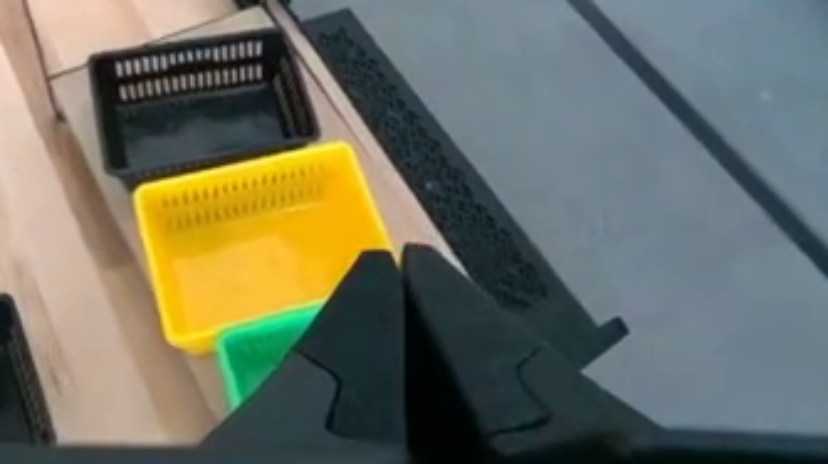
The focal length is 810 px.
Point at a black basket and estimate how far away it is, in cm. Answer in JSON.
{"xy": [203, 102], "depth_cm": 68.2}
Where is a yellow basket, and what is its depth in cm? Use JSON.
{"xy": [258, 228], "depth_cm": 60.5}
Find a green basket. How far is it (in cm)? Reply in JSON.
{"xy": [253, 344], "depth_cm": 49.6}
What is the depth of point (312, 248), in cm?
60.2
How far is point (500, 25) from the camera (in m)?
2.173
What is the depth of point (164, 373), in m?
0.576
